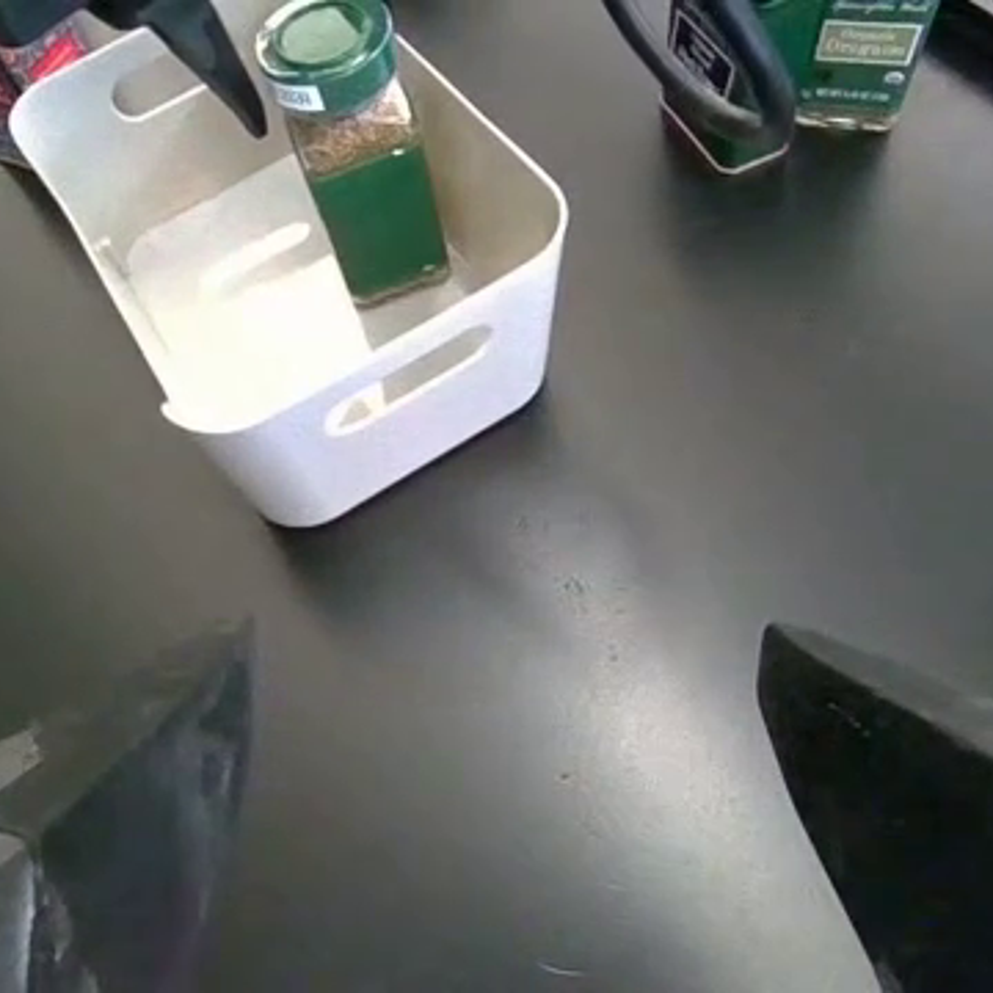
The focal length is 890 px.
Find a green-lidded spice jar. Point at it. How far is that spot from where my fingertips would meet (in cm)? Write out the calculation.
Where the fingertips would meet: at (514, 651), depth ≈ 10.9 cm
Green-lidded spice jar: at (359, 153), depth ≈ 30.8 cm
Forward = object depth - fingertip depth = 30.8 - 10.9 = 19.9 cm
Right of the fingertips ≈ -3.4 cm
Down from the fingertips ≈ -13.9 cm
Total distance = √(forward² + right² + down²) = √(19.9² + (-3.4)² + (-13.9)²) = 24.5 cm
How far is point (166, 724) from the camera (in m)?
0.079
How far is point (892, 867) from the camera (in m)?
0.081
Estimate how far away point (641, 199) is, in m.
0.377
